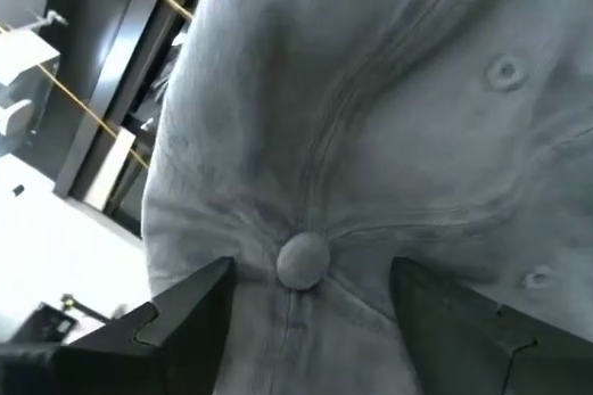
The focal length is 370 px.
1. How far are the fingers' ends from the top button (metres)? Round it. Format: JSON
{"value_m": 0.01}
